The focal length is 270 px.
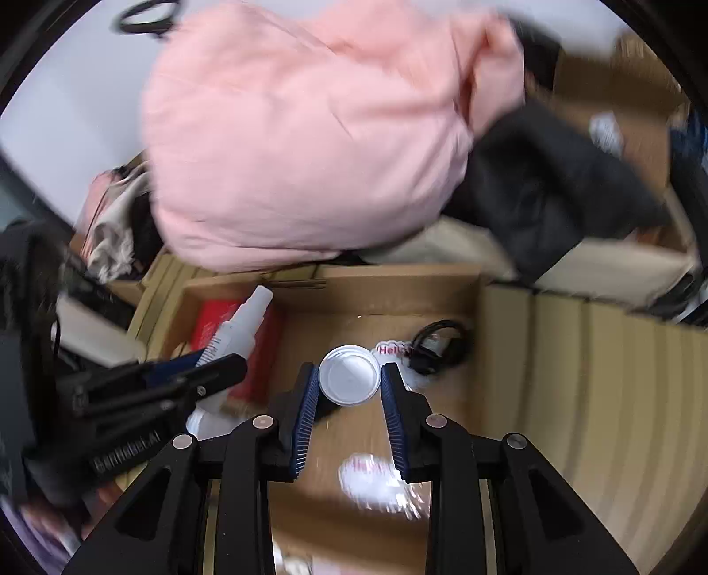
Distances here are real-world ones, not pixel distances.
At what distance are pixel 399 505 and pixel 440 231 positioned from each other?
0.815 feet

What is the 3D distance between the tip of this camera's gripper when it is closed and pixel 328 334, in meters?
0.131

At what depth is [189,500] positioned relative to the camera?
0.147 feet

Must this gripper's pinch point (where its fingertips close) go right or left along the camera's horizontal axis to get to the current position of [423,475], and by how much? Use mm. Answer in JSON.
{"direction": "right", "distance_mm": 19}

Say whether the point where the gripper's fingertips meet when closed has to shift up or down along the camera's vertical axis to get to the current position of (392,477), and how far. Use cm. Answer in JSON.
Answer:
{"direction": "down", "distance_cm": 10.4}

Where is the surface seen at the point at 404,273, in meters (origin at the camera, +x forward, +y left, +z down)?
(0.188, -0.038, -0.019)

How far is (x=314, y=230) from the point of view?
21.9cm

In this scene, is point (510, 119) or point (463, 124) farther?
point (463, 124)

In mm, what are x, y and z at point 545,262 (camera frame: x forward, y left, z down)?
(199, -177, -34)

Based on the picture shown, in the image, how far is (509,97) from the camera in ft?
0.524

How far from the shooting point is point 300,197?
194mm

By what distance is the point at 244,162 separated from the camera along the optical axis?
0.185 m

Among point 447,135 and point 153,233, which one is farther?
point 153,233

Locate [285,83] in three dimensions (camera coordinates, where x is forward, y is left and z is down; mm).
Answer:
(176, 56, -187)

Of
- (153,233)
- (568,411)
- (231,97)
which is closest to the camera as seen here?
(568,411)

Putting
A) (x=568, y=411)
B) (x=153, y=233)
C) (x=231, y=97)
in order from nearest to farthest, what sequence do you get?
1. (x=568, y=411)
2. (x=231, y=97)
3. (x=153, y=233)

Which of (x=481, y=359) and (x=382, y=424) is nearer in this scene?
(x=481, y=359)

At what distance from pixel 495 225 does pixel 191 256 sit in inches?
13.52

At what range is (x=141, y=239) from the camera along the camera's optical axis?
458 mm

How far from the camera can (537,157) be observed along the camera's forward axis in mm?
156

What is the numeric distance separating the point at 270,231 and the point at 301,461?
199 millimetres

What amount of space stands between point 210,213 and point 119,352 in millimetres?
289

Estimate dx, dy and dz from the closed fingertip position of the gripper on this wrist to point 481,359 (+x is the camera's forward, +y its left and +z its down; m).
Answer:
(0.038, -0.089, 0.004)

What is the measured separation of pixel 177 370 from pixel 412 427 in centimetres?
15.0

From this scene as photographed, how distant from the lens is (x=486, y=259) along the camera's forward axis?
0.237 meters

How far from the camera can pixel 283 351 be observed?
26.4cm

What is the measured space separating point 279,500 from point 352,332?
179 mm
